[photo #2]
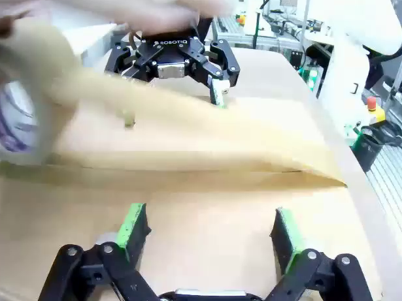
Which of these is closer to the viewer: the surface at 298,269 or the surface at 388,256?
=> surface at 298,269
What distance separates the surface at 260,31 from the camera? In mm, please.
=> 1383
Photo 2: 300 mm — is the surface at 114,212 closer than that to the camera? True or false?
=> True.
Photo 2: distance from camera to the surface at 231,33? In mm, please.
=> 1396
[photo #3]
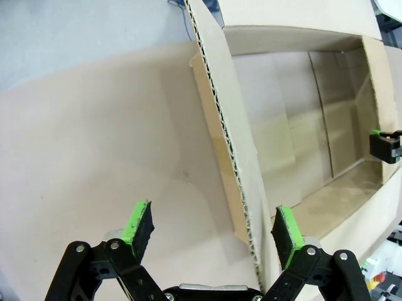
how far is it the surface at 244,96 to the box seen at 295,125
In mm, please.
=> 103
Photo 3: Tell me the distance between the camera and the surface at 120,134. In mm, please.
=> 266
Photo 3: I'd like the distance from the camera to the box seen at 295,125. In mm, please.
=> 339
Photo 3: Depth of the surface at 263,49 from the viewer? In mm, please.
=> 287
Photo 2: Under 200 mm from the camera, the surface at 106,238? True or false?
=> True.
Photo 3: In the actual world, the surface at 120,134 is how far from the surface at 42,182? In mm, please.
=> 121
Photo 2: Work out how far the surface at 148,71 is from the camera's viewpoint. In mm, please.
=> 251
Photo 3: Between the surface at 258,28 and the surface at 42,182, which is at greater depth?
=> surface at 42,182
